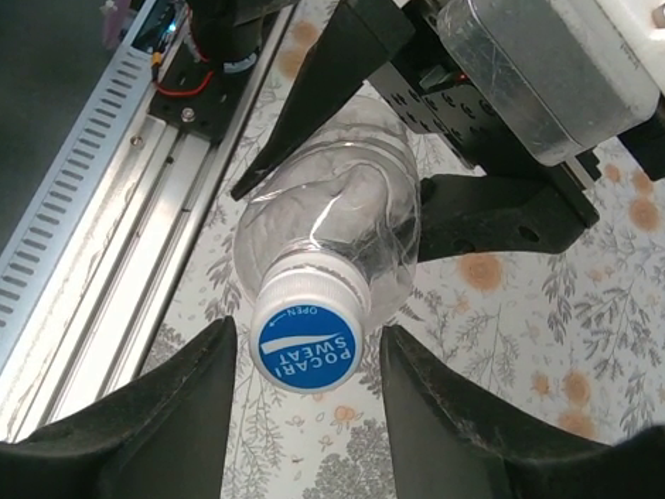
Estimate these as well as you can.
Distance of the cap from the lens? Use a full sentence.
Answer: The photo places the cap at a depth of 13.5 centimetres.
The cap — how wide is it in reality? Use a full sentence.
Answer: To grasp the cap, the gripper must open about 2.7 centimetres.
